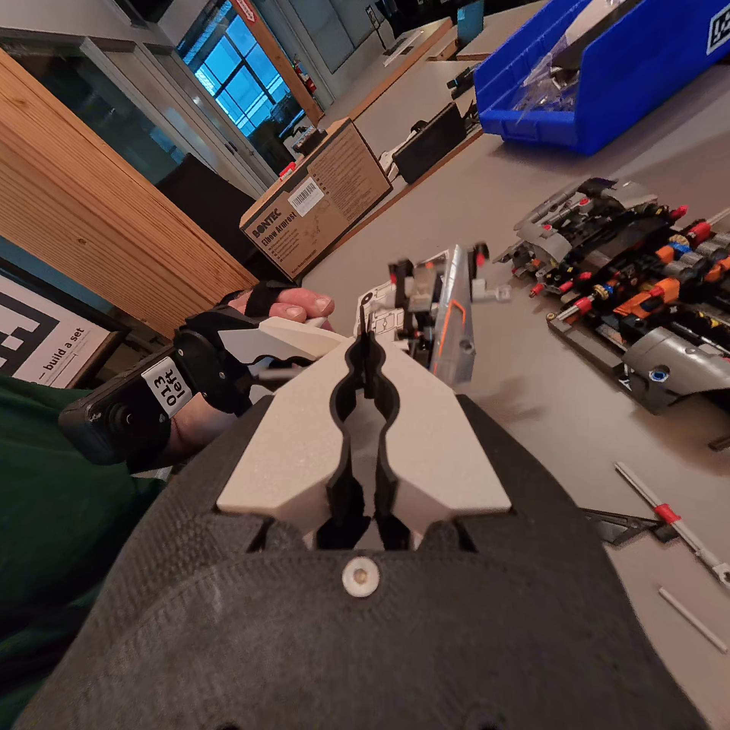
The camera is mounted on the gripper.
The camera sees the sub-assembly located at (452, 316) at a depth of 160 millimetres.
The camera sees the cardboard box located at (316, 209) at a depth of 604 millimetres.
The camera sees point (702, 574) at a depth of 142 millimetres.
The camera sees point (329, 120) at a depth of 1795 millimetres.
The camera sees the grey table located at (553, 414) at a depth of 218 millimetres.
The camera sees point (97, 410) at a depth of 180 millimetres.
